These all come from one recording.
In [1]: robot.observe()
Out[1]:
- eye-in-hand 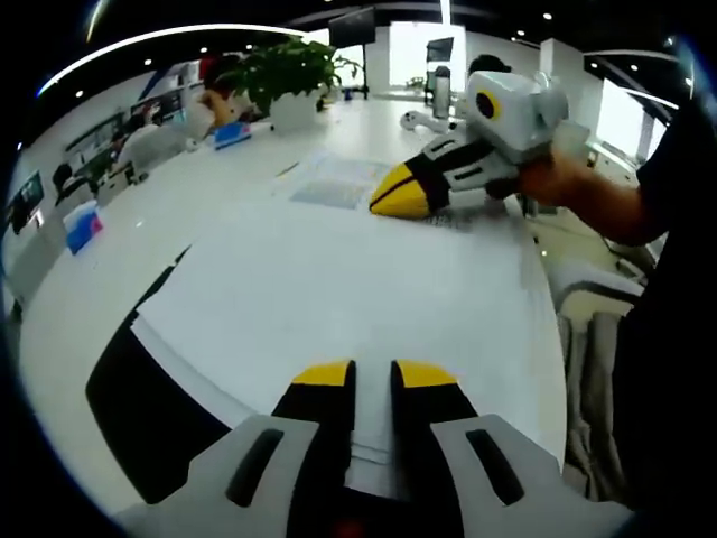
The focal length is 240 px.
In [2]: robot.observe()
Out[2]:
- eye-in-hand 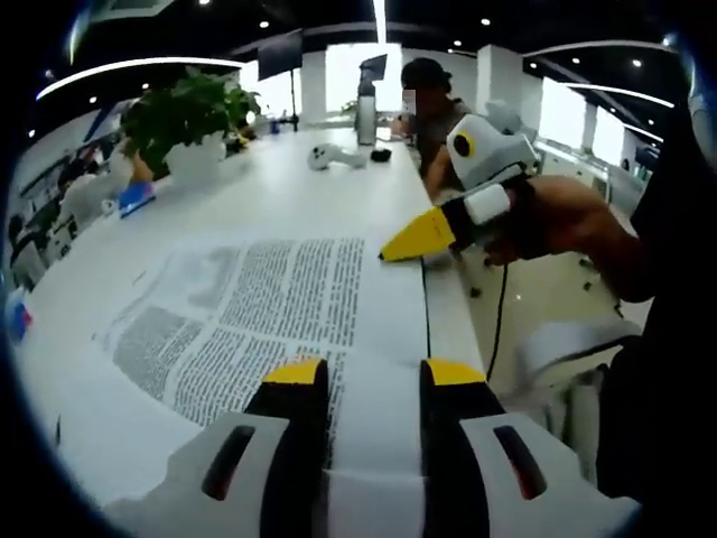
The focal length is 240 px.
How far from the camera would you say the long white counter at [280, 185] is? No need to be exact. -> About 406 mm.
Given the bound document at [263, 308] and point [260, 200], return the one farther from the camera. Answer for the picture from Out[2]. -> Point [260, 200].
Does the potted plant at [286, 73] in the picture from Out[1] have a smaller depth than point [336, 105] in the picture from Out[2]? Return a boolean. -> True
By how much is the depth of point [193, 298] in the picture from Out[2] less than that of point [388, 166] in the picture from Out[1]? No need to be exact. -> 165 mm.
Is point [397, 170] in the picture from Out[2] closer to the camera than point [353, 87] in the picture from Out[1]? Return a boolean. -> True
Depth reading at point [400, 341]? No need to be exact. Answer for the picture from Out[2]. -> About 135 mm.
